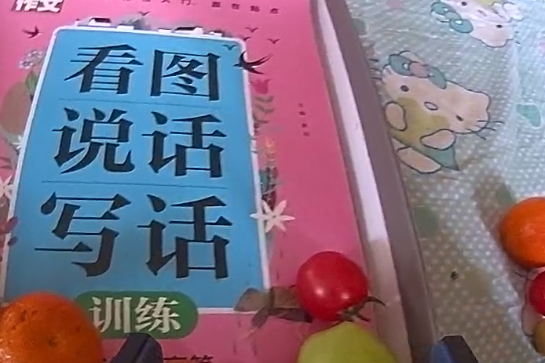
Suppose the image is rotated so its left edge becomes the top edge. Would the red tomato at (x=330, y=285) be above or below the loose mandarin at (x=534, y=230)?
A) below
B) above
B) above
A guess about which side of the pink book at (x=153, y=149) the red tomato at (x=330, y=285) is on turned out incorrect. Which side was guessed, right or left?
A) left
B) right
A) left
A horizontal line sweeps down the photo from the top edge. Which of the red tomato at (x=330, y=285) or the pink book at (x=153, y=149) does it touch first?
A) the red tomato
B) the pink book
B) the pink book
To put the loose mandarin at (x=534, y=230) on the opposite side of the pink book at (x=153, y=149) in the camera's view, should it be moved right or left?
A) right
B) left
B) left
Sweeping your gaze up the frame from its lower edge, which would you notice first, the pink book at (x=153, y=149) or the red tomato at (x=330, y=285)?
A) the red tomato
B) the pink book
A) the red tomato
